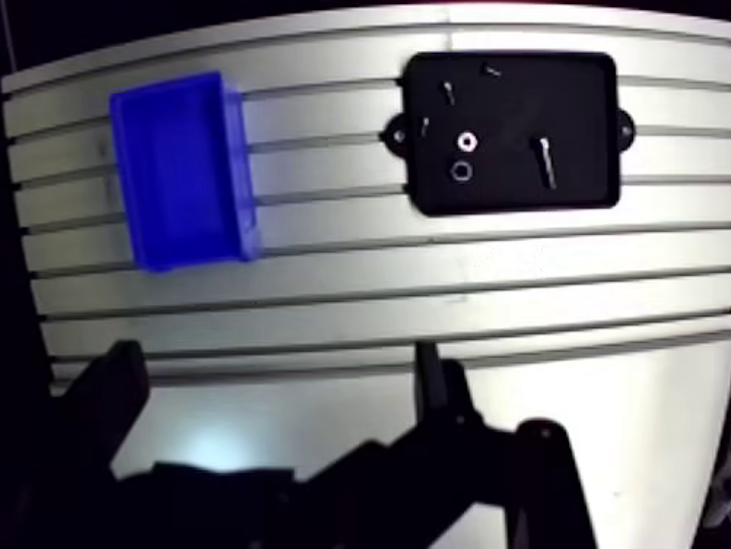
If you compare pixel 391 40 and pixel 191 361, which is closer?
pixel 391 40

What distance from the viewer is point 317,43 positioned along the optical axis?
1.578 feet

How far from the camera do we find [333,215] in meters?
0.522

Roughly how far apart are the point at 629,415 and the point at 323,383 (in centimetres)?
34.1

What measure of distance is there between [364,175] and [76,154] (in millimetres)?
296

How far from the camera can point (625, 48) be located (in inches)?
18.64

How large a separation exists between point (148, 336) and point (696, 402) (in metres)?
0.621

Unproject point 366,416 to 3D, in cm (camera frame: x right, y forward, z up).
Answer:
(0.1, 56.1, -14.5)

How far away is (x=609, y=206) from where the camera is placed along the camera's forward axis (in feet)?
1.633

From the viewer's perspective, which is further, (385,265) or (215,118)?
(385,265)

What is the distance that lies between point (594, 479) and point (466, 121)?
42.6 centimetres

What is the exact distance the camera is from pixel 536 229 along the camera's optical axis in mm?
525

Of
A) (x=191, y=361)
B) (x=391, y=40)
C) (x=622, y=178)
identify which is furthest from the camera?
(x=191, y=361)

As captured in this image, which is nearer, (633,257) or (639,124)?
(639,124)

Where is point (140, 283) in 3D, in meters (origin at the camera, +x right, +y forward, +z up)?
(-0.230, 0.542, -0.009)

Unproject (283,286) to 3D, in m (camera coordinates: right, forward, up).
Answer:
(-0.079, 0.540, -0.012)

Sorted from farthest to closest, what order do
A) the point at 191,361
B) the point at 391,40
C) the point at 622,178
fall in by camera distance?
the point at 191,361 → the point at 622,178 → the point at 391,40

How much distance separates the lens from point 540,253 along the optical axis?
20.80 inches

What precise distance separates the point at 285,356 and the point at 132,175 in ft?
0.772

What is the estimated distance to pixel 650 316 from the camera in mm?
546

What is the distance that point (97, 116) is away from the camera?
498 mm

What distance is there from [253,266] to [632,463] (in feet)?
1.582

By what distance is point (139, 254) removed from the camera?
1.509ft
